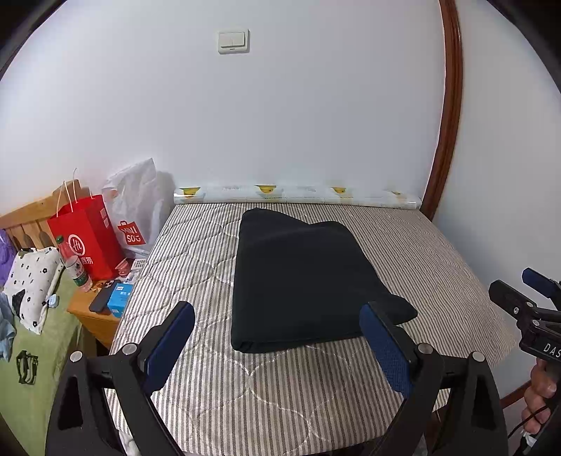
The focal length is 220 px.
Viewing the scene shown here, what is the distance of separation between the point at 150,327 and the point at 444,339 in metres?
0.540

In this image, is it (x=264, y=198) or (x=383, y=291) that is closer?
(x=383, y=291)

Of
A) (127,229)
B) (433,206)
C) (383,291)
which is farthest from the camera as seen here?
(433,206)

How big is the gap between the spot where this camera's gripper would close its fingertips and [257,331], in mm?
182

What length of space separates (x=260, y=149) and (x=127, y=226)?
0.492 metres

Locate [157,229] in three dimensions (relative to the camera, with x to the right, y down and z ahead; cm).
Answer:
(-39.8, -4.3, 62.7)

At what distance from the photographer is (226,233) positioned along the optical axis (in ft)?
1.752

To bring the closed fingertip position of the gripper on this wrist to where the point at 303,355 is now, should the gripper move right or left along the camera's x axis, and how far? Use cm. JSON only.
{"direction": "right", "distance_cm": 3.6}

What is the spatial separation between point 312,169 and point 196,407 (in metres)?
0.697

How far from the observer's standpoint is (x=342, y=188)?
2.277 ft

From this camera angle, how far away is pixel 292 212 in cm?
63.1

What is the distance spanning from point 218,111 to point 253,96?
111 mm

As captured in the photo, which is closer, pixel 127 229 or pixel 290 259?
pixel 290 259

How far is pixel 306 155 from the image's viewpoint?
25.85 inches

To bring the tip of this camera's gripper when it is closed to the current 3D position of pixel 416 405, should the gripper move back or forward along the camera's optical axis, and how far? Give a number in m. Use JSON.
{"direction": "back", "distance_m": 0.089}

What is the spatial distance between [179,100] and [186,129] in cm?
10.0

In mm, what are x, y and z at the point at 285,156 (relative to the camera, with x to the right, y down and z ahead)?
(20, -276, 652)

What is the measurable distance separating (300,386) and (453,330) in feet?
1.086

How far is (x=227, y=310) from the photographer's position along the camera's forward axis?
1.144 ft

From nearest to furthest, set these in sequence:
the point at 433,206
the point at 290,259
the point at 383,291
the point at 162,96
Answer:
the point at 383,291 < the point at 290,259 < the point at 162,96 < the point at 433,206

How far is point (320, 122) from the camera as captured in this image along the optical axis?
0.596 metres

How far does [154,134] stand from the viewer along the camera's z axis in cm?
54.8

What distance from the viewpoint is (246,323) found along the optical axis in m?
0.297

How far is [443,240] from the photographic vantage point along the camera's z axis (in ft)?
1.898

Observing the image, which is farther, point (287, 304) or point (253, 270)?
point (253, 270)

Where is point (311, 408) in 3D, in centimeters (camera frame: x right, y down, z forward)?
(4.2, 21.8, 22.4)

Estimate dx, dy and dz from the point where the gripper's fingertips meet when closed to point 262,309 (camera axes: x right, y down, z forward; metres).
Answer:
(-0.025, 0.064, 0.179)
